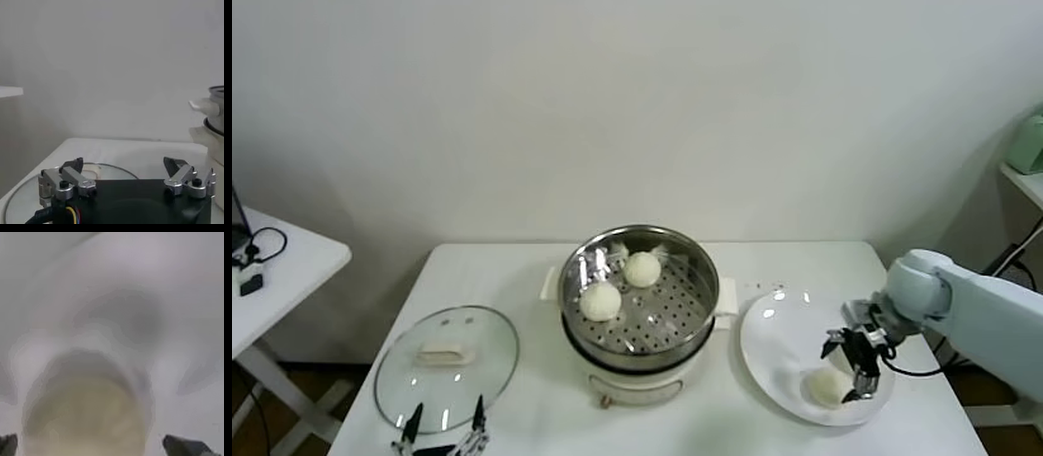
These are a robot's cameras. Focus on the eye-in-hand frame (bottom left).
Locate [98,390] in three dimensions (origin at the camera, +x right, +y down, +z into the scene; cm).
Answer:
(-1.0, 3.2, 27.1)

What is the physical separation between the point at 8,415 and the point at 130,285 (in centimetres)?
12.2

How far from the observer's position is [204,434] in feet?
0.923

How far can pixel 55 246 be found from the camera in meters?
0.281

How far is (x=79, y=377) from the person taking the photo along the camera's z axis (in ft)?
0.885

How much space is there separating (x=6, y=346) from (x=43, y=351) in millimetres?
25

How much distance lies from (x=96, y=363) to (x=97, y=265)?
67mm

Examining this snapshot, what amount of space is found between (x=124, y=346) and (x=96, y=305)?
0.035 meters

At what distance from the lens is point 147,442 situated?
275mm

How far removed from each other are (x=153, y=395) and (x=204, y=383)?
0.123 feet

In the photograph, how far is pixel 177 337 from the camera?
0.284 m

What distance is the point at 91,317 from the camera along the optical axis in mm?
273

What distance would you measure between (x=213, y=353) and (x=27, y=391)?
0.441 ft

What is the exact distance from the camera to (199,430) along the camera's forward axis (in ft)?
0.922

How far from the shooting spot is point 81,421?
26.7 centimetres

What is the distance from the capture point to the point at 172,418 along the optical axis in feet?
0.915

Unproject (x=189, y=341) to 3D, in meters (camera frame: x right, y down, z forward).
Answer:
(0.054, -0.002, 0.285)

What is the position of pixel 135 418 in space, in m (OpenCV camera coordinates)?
(0.015, 0.052, 0.274)
